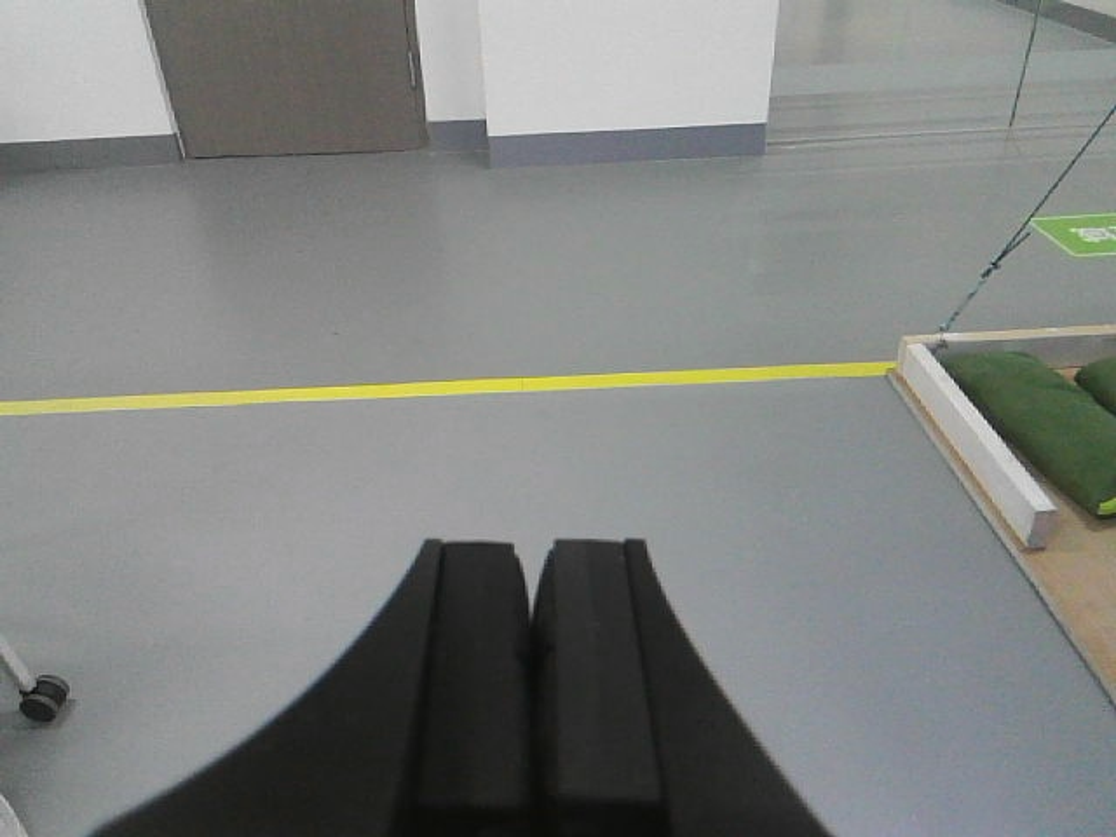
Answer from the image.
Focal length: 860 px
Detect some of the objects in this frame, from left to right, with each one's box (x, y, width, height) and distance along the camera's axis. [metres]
black caster wheel: [19, 675, 51, 47]; 1.140 m
gray door: [146, 0, 281, 157]; 3.118 m
wooden platform: [891, 326, 225, 378]; 1.302 m
green sandbag: [943, 352, 173, 166]; 1.457 m
green sandbag: [1074, 357, 42, 56]; 1.605 m

